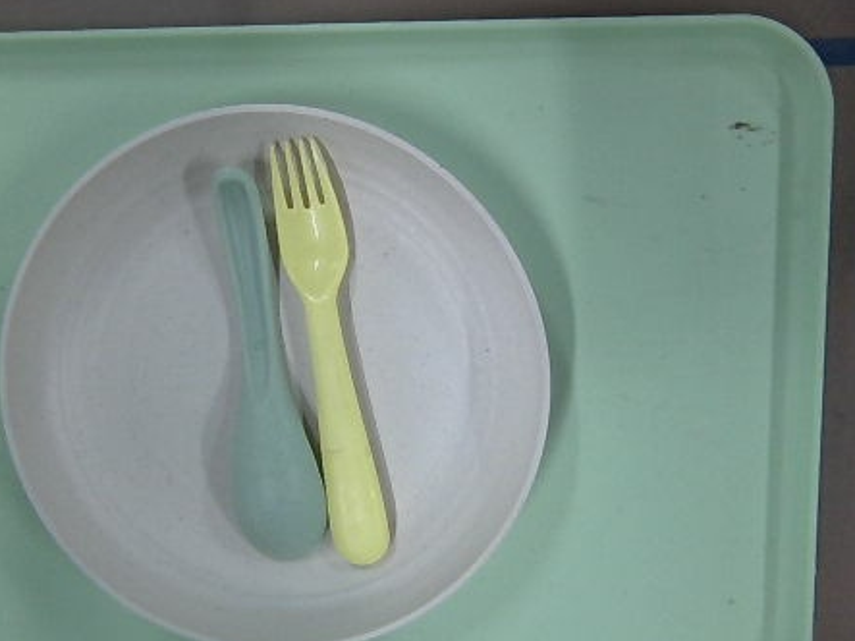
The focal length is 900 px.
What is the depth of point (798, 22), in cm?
33.1
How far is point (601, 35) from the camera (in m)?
0.332
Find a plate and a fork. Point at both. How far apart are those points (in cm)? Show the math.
Plate: at (118, 334), depth: about 34.3 cm
Fork: at (311, 234), depth: about 33.1 cm
Offset across the image: about 8.3 cm
Depth offset = 34.3 - 33.1 = 1.2 cm
Straight-line distance = sqrt(offset across the image^2 + depth offset^2) = sqrt(8.3^2 + 1.2^2) = 8.4 cm
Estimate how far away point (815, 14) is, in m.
0.331
